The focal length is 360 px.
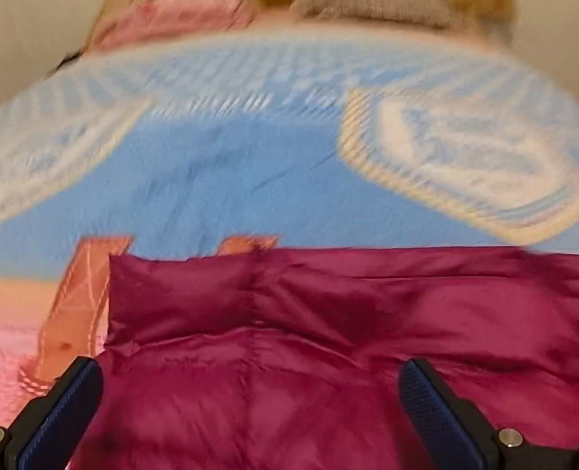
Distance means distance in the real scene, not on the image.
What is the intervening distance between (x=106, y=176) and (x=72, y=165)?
0.254 ft

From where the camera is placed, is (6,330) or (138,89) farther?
(138,89)

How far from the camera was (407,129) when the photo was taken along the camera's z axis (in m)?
0.40

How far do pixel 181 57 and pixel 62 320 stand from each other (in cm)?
75.9

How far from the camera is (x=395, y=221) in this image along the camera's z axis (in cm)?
27.7

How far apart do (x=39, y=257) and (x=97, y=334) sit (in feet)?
0.37

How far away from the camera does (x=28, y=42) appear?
57.08 inches

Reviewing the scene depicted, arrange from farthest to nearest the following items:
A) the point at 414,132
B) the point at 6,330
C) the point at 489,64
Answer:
the point at 489,64 → the point at 414,132 → the point at 6,330

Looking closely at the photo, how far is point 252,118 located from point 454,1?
4.872 feet

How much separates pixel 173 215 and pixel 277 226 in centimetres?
8.6

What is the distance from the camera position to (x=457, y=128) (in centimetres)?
41.8

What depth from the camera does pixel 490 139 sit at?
1.320 feet

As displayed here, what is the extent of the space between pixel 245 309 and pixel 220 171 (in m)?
0.20

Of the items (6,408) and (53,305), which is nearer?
(6,408)

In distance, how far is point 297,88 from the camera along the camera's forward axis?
51.6cm

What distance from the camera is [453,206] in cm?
29.4

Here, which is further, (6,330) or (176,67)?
(176,67)

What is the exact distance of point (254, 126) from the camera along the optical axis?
1.325ft

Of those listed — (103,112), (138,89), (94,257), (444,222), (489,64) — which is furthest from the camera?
(489,64)

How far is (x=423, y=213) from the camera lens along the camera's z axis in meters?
0.28

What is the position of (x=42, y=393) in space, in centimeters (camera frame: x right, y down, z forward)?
(-14.3, 9.2, 15.7)

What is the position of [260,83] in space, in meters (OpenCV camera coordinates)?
(-0.042, -0.246, 0.542)

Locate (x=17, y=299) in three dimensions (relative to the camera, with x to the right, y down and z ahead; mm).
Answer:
(-205, 47, 210)
